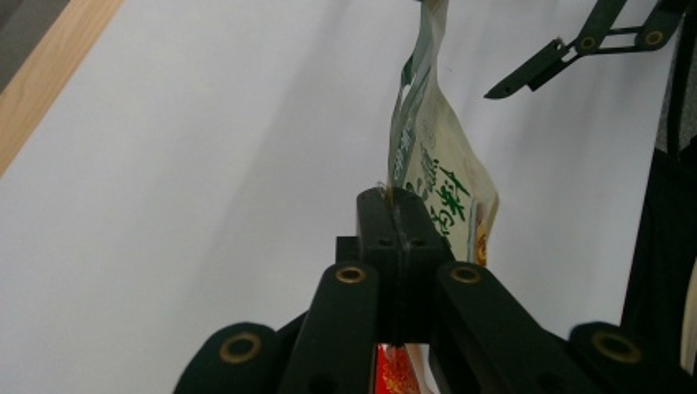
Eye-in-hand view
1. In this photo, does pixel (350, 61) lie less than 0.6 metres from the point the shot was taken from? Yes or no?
Yes.
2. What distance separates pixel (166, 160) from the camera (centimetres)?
30.2 centimetres.
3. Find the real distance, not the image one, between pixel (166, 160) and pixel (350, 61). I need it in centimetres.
18.0 centimetres.
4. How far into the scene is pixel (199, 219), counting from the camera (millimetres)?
284 millimetres.
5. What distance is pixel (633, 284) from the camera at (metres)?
0.286 metres.
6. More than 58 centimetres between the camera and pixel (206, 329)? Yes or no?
No.
